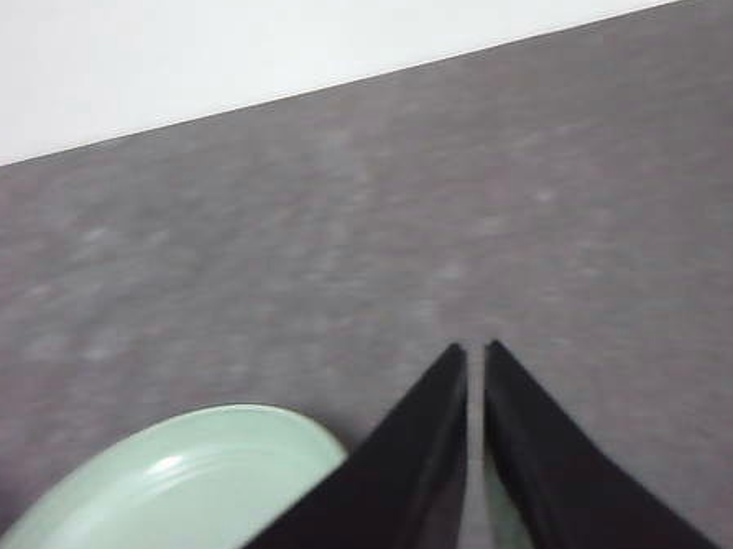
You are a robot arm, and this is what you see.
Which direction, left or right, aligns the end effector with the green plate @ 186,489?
Left
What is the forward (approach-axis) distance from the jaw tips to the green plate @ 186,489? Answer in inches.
Roughly 7.9 inches
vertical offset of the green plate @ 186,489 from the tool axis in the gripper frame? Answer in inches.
8.3 inches down
